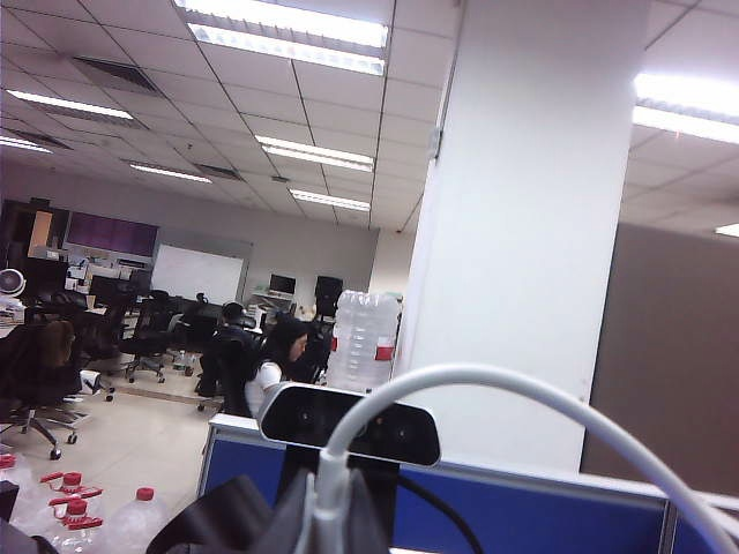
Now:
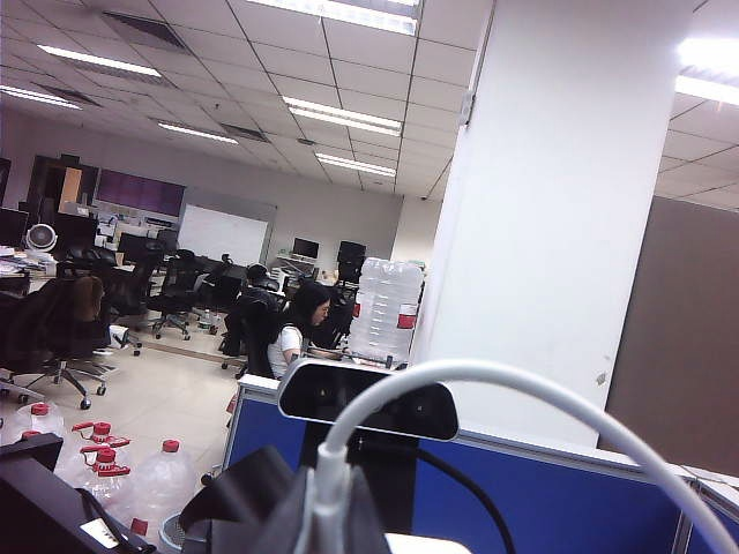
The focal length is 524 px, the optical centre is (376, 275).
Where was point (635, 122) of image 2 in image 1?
[597, 153]
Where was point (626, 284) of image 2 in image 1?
[598, 309]
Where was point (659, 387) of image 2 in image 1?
[636, 409]
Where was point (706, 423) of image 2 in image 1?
[684, 443]
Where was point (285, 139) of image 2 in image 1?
[259, 176]
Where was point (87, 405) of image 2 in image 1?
[57, 455]
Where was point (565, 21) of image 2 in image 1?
[525, 59]
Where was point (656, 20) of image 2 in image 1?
[611, 56]
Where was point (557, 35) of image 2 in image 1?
[518, 72]
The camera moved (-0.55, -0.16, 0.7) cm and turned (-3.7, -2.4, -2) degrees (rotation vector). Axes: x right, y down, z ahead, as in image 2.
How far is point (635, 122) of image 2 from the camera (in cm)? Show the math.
Match in image 1: (597, 153)
Lens distortion: small
Corrected for the turn = (597, 153) rotated by (3.7, 2.4, 2) degrees = (632, 123)
Shift in x = 632 - 635 = -3 px, too small to triangulate
Depth by eye ≈ 164.9 cm
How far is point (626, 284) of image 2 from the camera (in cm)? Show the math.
Match in image 1: (598, 309)
Lens distortion: small
Corrected for the turn = (598, 309) rotated by (3.7, 2.4, 2) degrees = (623, 284)
Shift in x = 623 - 626 = -3 px, too small to triangulate
Depth by eye ≈ 163.8 cm
